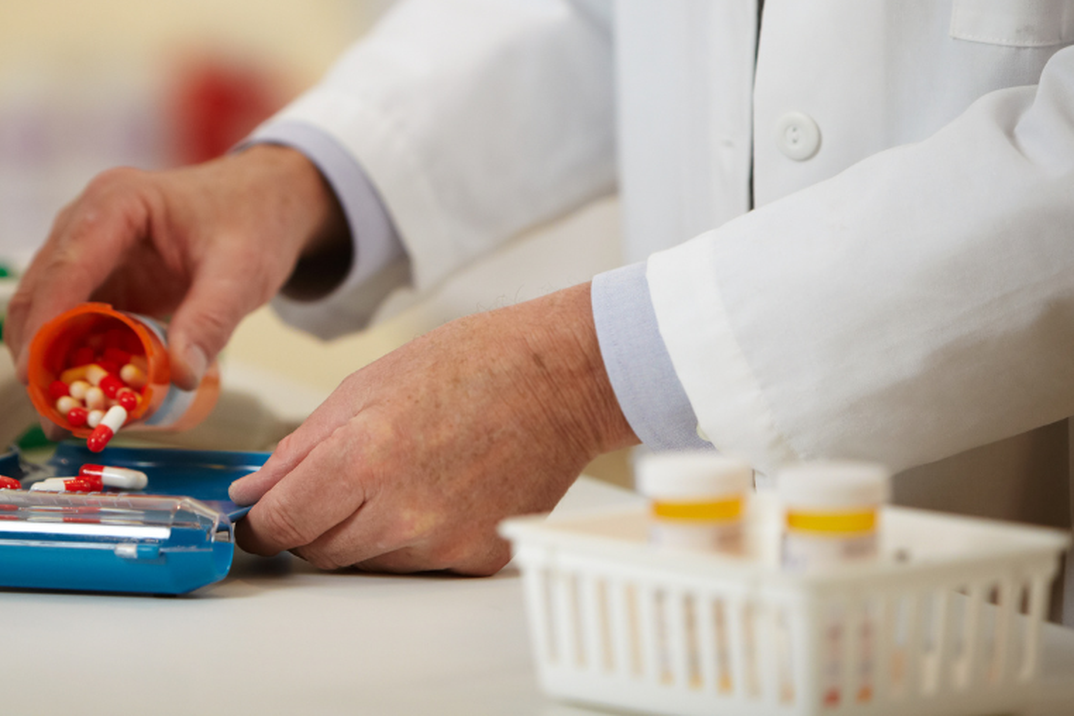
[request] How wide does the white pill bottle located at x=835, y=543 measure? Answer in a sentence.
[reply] Side to side, the width of the white pill bottle located at x=835, y=543 is about 3.3 centimeters.
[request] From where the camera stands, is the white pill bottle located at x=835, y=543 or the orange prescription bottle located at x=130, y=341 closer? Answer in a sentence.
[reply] The nearer to the camera, of the white pill bottle located at x=835, y=543 and the orange prescription bottle located at x=130, y=341, is the white pill bottle.
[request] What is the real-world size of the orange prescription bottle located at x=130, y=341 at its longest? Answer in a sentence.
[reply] The longest measurement of the orange prescription bottle located at x=130, y=341 is around 9.6 centimeters.
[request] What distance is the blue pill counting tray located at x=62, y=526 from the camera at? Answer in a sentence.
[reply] From the lens, the blue pill counting tray located at x=62, y=526 is about 105.3 centimeters away.
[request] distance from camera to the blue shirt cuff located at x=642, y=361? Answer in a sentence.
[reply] From where the picture was taken, the blue shirt cuff located at x=642, y=361 is about 107.2 centimeters away.
